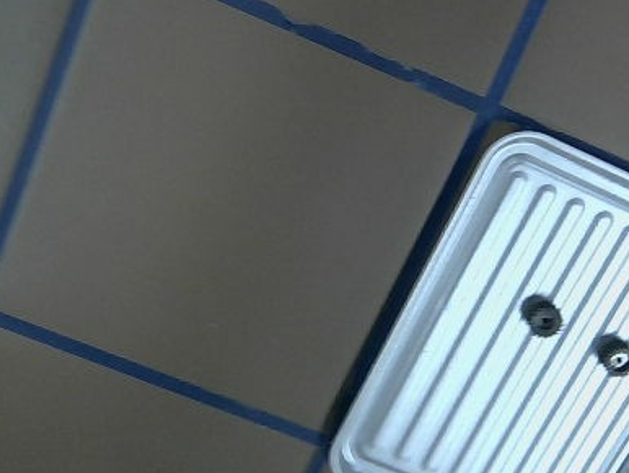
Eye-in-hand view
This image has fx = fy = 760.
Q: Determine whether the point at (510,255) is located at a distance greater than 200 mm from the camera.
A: yes
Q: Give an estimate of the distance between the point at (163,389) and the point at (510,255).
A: approx. 239 mm
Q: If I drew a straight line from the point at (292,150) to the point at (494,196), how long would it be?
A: approx. 124 mm
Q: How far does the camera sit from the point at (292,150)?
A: approx. 453 mm
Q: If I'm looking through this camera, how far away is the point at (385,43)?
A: approx. 433 mm
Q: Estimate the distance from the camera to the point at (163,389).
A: approx. 502 mm
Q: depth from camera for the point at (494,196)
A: approx. 452 mm
